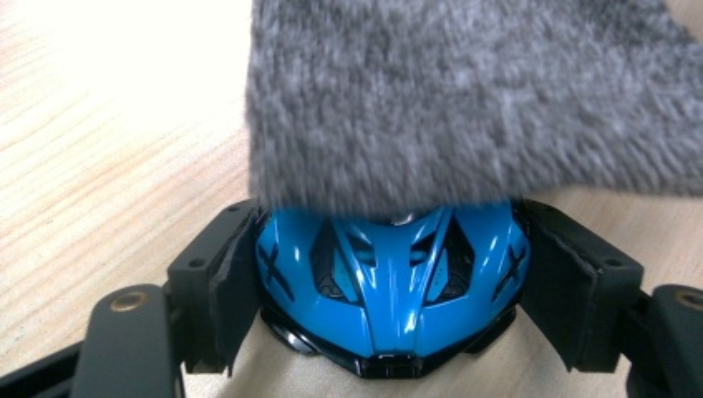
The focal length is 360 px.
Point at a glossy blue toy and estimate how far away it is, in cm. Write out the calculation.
Location: (393, 291)
Edge pixels: (264, 295), (519, 288)
Apparent span = sqrt((519 - 264)^2 + (295 - 288)^2) = 255 px
Physical span: about 5.5 cm
Depth = focal length * physical span / apparent span = 360 * 5.5 / 255 = 7.8 cm
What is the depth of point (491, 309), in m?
0.075
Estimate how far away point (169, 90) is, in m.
0.142
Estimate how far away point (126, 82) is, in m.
0.145
